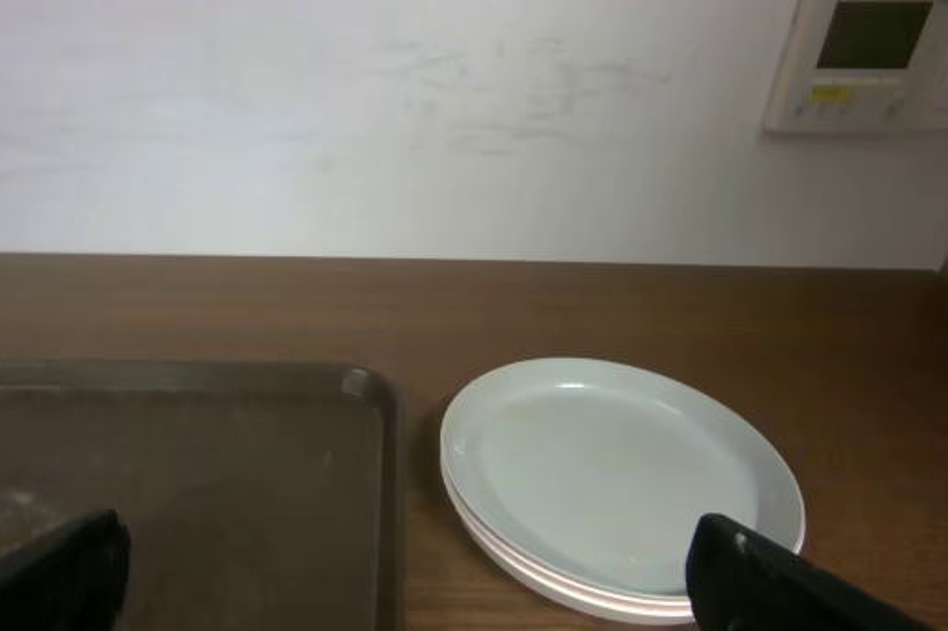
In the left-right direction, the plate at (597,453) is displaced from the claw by 11.6 cm to the right.
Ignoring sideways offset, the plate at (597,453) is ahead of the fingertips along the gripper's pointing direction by 22.2 cm.
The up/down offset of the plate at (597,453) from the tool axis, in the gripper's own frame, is 14.8 cm down.
